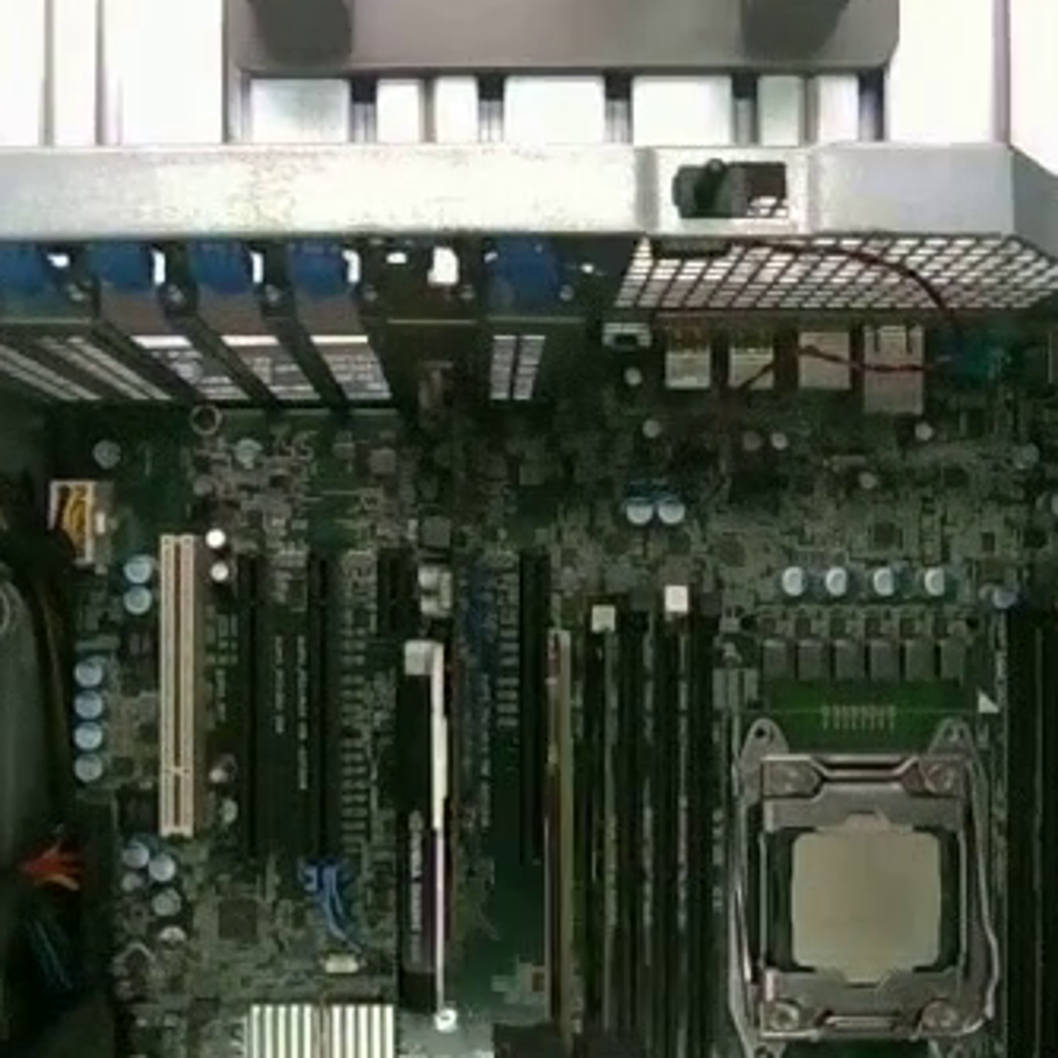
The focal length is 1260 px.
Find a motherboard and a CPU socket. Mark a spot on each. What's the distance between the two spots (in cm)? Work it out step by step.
Motherboard: pixel (679, 704), depth ≈ 36.7 cm
CPU socket: pixel (863, 869), depth ≈ 36.0 cm
Difference in the image plane ≈ 7.0 cm
Depth difference = 36.7 − 36.0 = 0.7 cm
Distance = √(difference in the image plane² + depth difference²) = √(7.0² + 0.7²) = 7.0 cm
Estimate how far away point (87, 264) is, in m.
0.254
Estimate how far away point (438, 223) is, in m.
0.219
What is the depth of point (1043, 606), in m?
0.365
